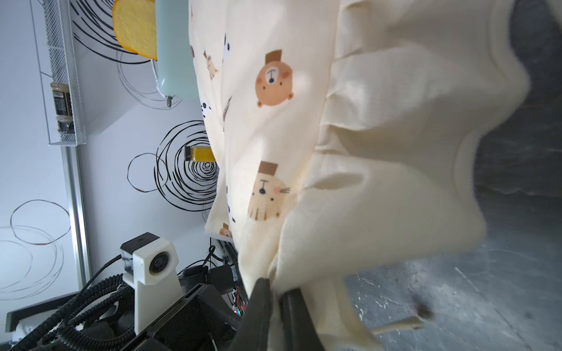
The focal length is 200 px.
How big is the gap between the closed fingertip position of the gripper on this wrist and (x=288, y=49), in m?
0.109

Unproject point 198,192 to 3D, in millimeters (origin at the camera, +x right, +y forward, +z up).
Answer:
(-293, 733, -59)

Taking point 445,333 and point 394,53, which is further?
point 445,333

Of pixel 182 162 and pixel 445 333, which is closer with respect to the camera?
pixel 445 333

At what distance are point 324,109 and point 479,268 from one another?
0.136m

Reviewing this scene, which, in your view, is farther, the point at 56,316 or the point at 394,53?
the point at 56,316

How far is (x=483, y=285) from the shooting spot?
12.0cm

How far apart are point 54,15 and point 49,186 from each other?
398 mm

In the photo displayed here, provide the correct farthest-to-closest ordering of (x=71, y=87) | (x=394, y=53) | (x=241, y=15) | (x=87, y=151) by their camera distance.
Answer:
1. (x=87, y=151)
2. (x=71, y=87)
3. (x=241, y=15)
4. (x=394, y=53)

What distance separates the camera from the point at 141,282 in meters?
0.179

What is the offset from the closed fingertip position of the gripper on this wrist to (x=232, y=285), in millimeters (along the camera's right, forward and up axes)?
(-108, 382, -199)

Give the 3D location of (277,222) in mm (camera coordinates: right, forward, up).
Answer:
(0, 95, -21)

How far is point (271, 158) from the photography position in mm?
102

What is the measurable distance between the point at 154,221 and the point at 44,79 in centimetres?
43.7

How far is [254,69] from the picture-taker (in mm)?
115

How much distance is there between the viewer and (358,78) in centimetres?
7.5

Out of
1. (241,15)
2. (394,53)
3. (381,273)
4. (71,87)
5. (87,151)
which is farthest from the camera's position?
(87,151)

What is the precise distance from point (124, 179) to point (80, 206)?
0.123m

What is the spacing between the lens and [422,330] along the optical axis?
14.9 cm

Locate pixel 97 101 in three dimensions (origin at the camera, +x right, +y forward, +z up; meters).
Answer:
(-0.508, 0.556, 0.195)

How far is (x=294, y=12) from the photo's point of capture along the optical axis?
3.69 inches

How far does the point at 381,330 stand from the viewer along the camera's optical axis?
0.177 metres

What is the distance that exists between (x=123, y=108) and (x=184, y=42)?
11.80 inches

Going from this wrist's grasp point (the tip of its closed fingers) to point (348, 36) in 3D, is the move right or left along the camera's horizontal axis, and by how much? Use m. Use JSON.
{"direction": "right", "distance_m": 0.027}

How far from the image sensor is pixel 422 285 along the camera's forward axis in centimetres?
14.8

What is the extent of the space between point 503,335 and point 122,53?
83.9 centimetres

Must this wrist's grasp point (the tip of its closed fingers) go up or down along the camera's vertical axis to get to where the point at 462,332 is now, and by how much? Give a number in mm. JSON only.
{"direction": "down", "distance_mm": 46}
